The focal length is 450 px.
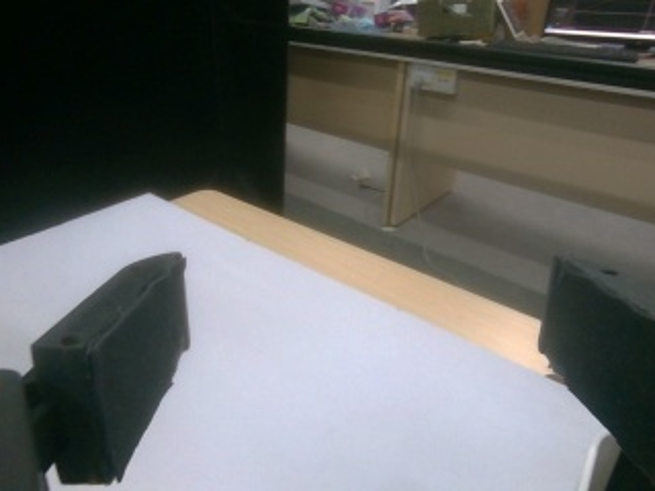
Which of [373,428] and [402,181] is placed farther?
[402,181]

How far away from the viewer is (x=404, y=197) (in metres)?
1.885

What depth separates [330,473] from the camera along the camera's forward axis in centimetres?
27.1

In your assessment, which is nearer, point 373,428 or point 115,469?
point 115,469

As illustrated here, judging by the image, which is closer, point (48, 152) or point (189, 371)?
point (189, 371)

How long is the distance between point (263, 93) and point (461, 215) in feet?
3.582

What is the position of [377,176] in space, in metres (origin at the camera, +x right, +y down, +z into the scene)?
(0.264, -0.361, 2.356)

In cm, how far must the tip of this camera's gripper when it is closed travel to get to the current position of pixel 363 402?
23.1

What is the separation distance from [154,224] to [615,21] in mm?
1678

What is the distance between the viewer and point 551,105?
1.373m

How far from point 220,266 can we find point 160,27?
1.179m

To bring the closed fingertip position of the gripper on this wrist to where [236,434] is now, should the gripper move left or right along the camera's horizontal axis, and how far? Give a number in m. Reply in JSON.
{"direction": "left", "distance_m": 0.068}

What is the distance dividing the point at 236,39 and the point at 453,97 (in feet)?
2.446

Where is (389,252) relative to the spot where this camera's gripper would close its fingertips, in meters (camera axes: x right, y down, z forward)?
(0.238, 0.020, 1.643)

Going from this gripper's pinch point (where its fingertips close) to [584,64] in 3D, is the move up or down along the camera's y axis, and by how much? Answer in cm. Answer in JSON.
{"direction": "up", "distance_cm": 40.3}

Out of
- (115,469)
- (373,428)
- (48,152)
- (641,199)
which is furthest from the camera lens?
(641,199)

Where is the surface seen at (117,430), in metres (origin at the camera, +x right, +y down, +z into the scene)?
(-0.032, 0.029, 0.068)

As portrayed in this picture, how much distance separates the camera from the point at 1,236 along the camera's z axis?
44.73 inches

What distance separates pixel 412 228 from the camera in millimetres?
1924

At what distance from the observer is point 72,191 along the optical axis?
1257 mm

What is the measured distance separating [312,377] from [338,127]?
1.645m

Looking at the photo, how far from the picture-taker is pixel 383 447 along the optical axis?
288 millimetres

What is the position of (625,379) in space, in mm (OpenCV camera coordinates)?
(51, 23, 76)

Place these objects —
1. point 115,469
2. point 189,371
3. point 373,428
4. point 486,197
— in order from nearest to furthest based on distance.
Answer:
point 115,469 < point 373,428 < point 189,371 < point 486,197

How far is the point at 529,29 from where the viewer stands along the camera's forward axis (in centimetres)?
161.3

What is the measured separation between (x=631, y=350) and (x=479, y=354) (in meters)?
0.307

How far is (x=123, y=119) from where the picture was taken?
1.325 m
